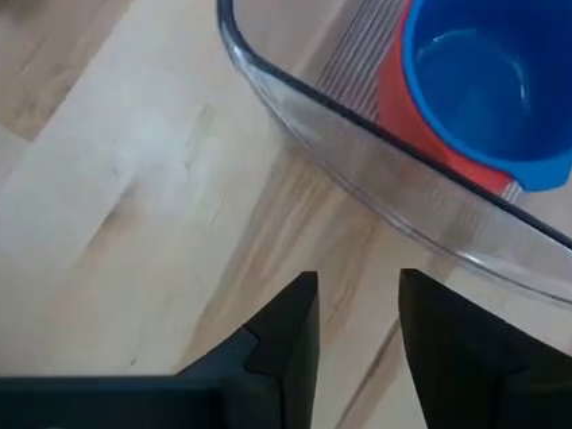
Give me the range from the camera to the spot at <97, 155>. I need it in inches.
7.8 inches
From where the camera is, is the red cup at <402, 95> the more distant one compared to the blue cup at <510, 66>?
No
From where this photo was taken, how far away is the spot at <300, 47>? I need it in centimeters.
20.4 centimeters
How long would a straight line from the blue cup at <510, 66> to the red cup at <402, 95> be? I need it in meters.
0.072 meters
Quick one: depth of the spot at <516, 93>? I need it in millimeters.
191 millimeters
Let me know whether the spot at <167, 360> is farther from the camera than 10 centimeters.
Yes
